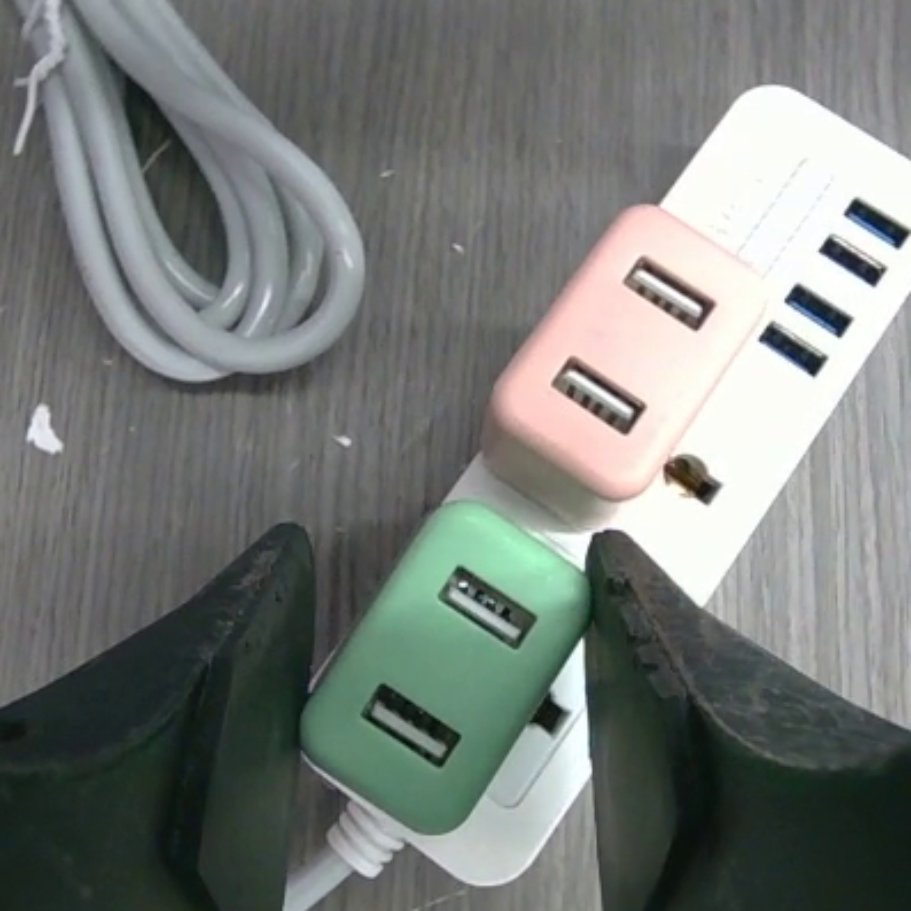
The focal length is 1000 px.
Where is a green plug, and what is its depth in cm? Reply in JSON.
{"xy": [446, 666], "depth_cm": 12.8}
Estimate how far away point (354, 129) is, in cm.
22.2
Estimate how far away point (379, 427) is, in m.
0.211
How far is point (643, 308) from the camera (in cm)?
13.7
